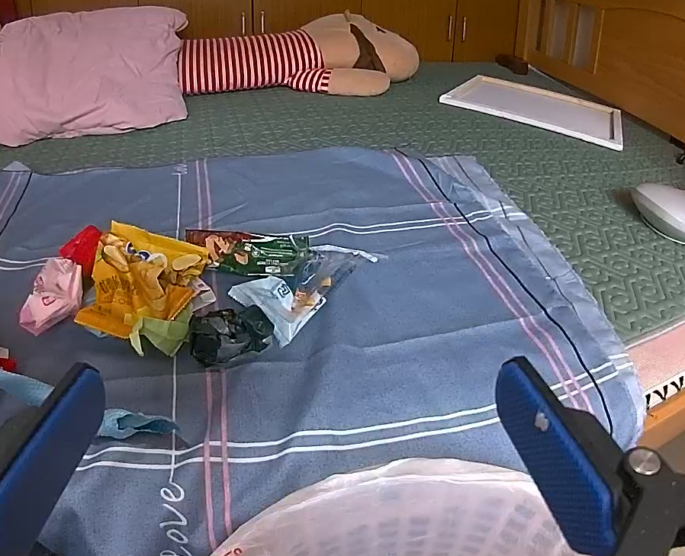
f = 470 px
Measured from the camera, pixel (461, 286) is 53.2 centimeters away.
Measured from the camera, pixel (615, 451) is 7.6 centimeters away.
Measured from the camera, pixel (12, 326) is 42.3 centimeters away.
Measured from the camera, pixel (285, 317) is 45.0 centimeters away.
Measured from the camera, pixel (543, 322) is 48.1 centimeters away.
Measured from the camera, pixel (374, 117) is 102.5 centimeters away.
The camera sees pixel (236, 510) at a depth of 31.1 centimeters.
